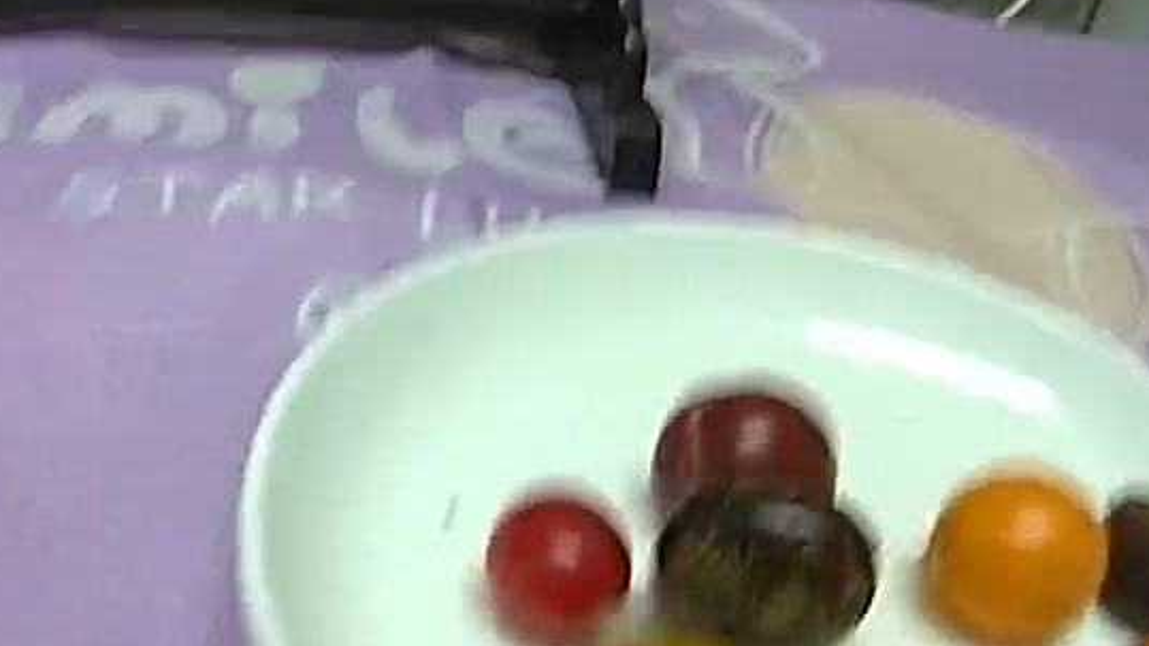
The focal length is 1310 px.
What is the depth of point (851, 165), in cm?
44.7
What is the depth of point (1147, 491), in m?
0.30
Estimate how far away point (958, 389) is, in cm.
33.2
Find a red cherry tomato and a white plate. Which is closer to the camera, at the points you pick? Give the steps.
Red cherry tomato: at (553, 561), depth ≈ 24.3 cm
White plate: at (506, 369), depth ≈ 30.8 cm
Depths: 24.3 < 30.8
Closer to the camera: red cherry tomato
